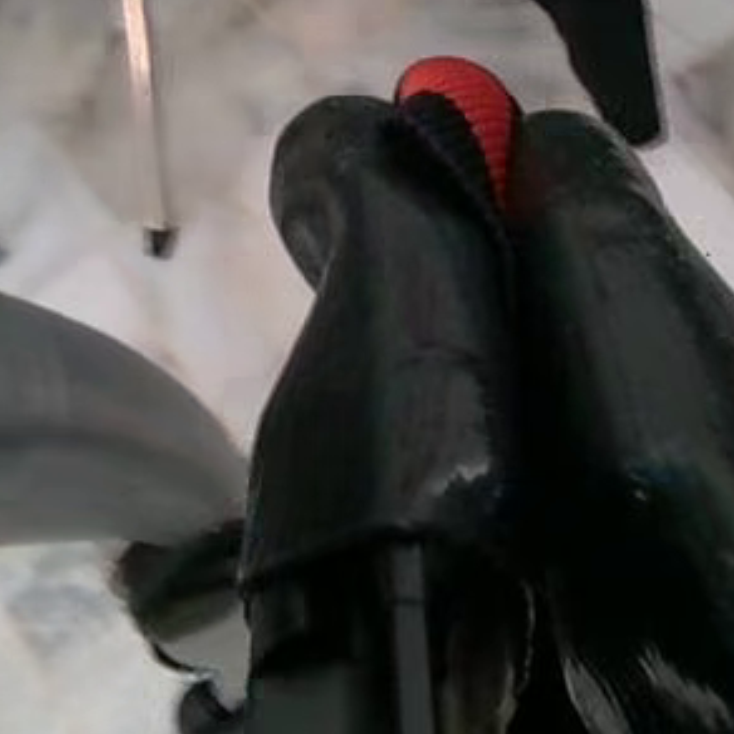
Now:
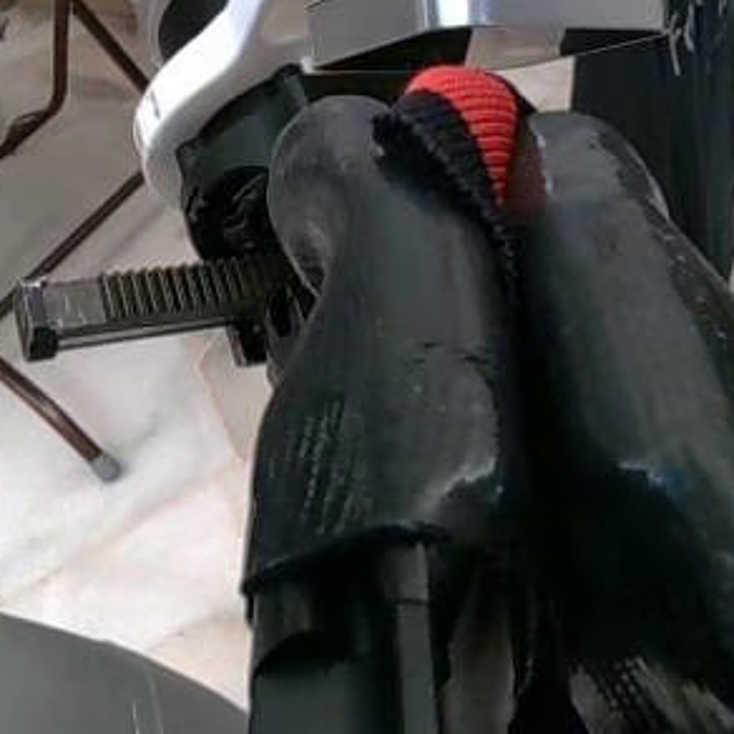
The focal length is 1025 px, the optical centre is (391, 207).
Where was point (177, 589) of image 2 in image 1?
hidden
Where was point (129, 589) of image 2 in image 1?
hidden
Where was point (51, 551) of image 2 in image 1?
out of view
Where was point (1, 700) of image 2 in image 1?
out of view
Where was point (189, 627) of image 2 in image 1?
hidden
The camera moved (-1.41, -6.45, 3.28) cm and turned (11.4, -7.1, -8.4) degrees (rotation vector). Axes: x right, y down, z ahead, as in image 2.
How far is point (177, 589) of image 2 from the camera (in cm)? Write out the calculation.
In image 1: hidden, so can't triangulate
Depth ≈ 103.7 cm
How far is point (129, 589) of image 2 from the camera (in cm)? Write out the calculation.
In image 1: hidden, so can't triangulate
Depth ≈ 104.8 cm
